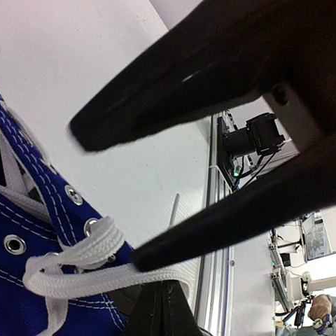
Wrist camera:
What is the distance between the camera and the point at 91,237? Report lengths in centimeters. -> Maybe 7.7 cm.
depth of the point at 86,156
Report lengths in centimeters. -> 18.6 cm or so.
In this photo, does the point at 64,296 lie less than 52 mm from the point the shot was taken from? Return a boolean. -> False
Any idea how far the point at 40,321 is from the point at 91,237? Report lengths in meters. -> Best guess: 0.052 m.
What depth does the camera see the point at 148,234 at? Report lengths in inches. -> 8.9 in, roughly.
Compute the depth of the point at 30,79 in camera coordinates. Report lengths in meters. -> 0.151 m, roughly.
